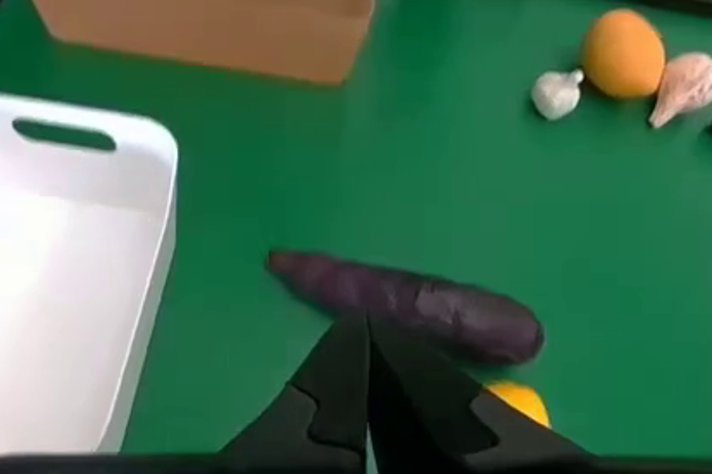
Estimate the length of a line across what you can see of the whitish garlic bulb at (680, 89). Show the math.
Actual size ≈ 4.0 cm
Opposite edges: (661, 84), (711, 99)
Apparent size = √((711 - 661)² + (99 - 84)²) = 52 px
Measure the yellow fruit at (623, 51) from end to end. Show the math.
Actual size ≈ 7.0 cm
Opposite edges: (623, 9), (623, 97)
Apparent size = 97 - 9 = 88 px
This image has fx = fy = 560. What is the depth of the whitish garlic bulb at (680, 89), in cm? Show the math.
Distance from the camera = focal length · actual size / apparent size = 560 · 4.0 / 52 = 43.1 cm
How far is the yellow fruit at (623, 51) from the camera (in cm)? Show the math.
Distance from the camera = focal length · actual size / apparent size = 560 · 7.0 / 88 = 44.5 cm
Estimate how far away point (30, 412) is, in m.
0.286
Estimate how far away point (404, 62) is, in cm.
46.3
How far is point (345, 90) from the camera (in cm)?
43.9
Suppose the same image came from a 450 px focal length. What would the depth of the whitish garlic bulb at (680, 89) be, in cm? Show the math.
Distance from the camera = focal length · actual size / apparent size = 450 · 4.0 / 52 = 34.6 cm
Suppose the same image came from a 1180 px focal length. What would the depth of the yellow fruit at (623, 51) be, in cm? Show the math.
Distance from the camera = focal length · actual size / apparent size = 1180 · 7.0 / 88 = 93.9 cm
